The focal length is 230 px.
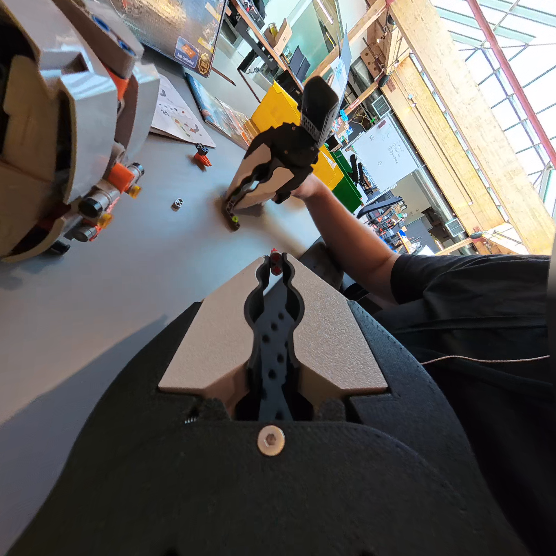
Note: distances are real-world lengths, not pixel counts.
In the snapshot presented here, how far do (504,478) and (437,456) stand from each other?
22.6cm

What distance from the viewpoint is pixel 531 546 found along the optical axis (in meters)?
0.16

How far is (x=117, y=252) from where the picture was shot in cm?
17.2

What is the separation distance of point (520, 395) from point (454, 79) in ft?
22.17

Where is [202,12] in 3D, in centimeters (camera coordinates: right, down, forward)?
(-11.7, -41.4, 36.4)

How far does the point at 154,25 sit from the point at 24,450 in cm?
47.3

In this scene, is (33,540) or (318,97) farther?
(318,97)

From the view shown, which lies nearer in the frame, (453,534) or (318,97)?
(453,534)

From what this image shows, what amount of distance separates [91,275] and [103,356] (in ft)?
0.18

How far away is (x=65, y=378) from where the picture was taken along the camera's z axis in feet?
0.39

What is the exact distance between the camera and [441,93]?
15.504 ft

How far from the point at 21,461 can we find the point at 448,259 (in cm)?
49.9

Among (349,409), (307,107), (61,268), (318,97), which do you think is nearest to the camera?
(349,409)

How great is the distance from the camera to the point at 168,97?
13.35 inches

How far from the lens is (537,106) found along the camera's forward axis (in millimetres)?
4713

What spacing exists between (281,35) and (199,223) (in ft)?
11.12

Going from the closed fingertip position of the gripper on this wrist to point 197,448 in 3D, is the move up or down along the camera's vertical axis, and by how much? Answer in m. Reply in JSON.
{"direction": "down", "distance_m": 0.050}

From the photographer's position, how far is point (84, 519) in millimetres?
40

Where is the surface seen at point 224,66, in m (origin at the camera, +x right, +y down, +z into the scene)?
(-0.159, -0.632, 0.698)

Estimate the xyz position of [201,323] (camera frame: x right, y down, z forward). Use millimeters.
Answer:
(-28, 17, 85)

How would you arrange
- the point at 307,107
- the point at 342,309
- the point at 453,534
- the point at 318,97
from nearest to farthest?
1. the point at 453,534
2. the point at 342,309
3. the point at 318,97
4. the point at 307,107

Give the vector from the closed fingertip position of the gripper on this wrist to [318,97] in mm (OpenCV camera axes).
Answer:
(48, -195, 117)

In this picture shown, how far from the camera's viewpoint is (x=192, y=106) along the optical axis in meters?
0.40

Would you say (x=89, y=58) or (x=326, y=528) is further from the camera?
(x=89, y=58)

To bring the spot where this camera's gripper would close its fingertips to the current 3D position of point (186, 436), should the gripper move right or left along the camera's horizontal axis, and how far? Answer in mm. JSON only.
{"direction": "left", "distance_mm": 19}

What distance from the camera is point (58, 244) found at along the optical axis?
0.14m

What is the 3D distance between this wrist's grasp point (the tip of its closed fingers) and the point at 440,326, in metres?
0.26
